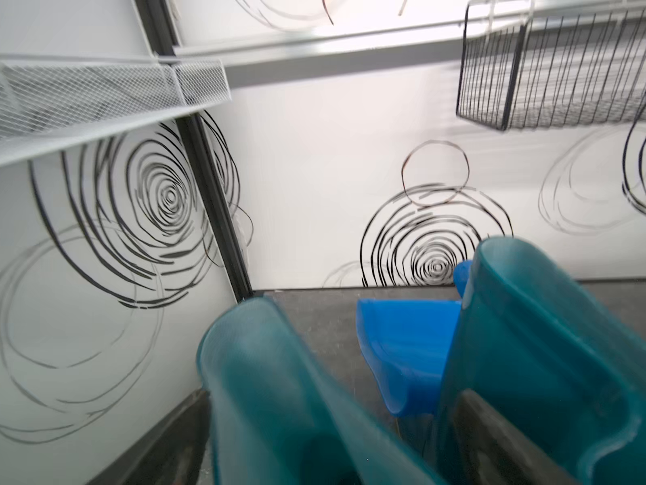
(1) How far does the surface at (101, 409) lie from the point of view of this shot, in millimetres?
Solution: 308 mm
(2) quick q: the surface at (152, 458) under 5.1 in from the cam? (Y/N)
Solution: Y
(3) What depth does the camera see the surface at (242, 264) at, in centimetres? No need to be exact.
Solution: 60 cm
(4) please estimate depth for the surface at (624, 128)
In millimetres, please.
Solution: 423 mm
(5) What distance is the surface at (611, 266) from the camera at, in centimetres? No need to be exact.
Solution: 53 cm
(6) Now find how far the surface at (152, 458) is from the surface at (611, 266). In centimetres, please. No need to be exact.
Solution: 78 cm
